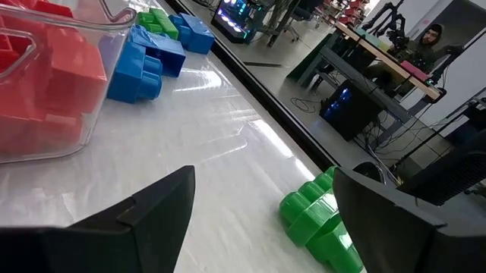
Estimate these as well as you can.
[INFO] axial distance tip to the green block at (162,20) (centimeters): 28
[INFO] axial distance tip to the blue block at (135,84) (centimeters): 14
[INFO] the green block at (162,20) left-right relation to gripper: left
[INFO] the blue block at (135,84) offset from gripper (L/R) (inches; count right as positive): -4
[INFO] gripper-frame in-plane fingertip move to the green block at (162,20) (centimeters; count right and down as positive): (-12, -9)
